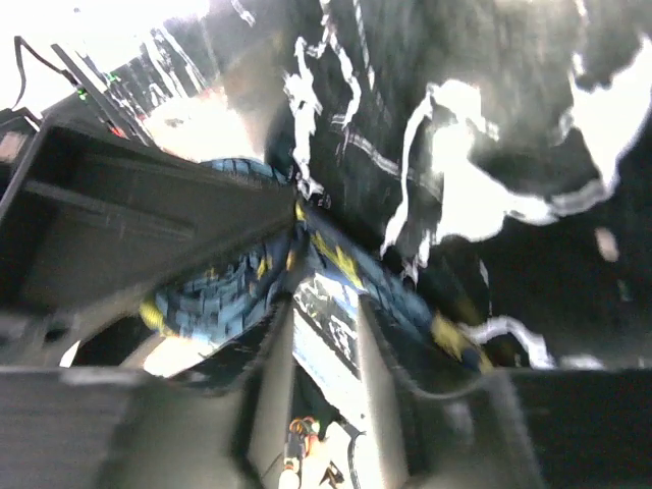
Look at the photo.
- What distance separates point column 449, row 216 from point column 71, row 300? (in inches)
- approximately 4.1 inches
- What depth does the camera see point column 476, row 285 at? (in inches)
- approximately 3.5 inches
- distance from camera to point column 285, row 150? (in inches)
- approximately 5.0 inches
- Camera distance of point column 328, row 356? (in inches)
- approximately 15.2 inches
- Tell me the distance between point column 265, row 386 and point column 93, row 253. (in inches)
- approximately 3.0 inches
- what is distance of point column 71, row 300 to the camera
(in inches)
- approximately 4.4 inches
- Is point column 265, row 386 more distant from the camera than 5 inches? Return a boolean.
- false
